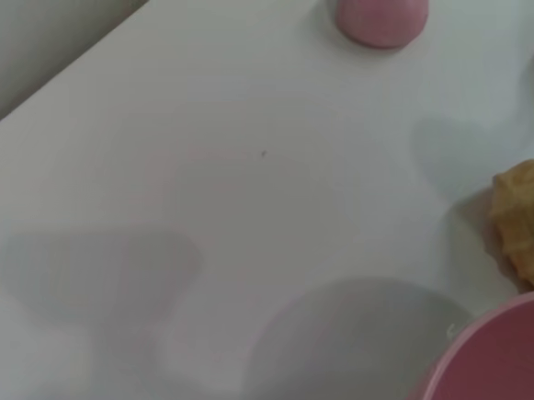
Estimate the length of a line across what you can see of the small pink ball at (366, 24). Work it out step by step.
Physical span ≈ 5.9 cm
Endpoints: (335, 24), (425, 24)
Span in the image = 425 - 335 = 90 px
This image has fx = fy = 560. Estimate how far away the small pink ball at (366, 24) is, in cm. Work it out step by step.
Distance = focal length * physical span / span in the image = 560 * 5.9 / 90 = 36.7 cm
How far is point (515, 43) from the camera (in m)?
0.397
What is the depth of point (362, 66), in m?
0.381
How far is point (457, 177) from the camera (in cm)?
35.1
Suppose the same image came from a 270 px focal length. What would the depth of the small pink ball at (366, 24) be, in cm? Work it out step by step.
Distance = focal length * physical span / span in the image = 270 * 5.9 / 90 = 17.7 cm
